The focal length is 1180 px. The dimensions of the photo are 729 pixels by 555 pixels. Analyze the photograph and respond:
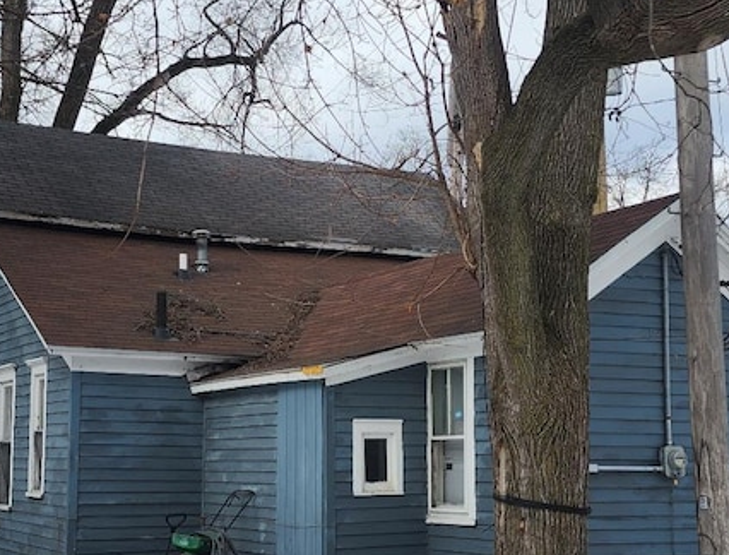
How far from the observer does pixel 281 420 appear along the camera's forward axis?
13244mm

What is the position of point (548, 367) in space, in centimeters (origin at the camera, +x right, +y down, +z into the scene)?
(150, 73, 961)

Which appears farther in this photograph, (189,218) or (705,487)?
(189,218)

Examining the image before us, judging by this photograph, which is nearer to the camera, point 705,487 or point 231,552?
point 705,487

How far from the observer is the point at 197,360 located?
49.8 feet

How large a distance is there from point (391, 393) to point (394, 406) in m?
0.16

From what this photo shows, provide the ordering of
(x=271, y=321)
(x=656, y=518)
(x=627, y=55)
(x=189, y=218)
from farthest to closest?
(x=189, y=218) > (x=271, y=321) > (x=656, y=518) > (x=627, y=55)

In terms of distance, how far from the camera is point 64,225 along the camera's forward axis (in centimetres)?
1812

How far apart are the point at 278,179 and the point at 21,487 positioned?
8392mm

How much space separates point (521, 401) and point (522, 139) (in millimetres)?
2123

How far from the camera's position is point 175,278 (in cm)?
1734

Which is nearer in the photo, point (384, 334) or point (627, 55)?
point (627, 55)

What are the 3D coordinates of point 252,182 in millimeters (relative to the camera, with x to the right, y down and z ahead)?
(-2057, -1740, 21810)

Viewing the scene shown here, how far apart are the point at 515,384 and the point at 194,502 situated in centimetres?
687

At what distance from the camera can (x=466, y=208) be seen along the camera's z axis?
452 inches

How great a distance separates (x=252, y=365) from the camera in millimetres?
14868

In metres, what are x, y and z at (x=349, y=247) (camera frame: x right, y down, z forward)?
(-0.25, -0.51, 20.10)

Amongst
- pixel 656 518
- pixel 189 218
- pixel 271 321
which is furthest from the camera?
pixel 189 218

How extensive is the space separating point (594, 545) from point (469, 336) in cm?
242

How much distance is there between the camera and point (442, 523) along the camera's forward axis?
12.7 meters

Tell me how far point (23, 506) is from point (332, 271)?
6.18m

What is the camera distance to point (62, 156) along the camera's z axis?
66.3 ft

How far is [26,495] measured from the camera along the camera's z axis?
51.5 ft
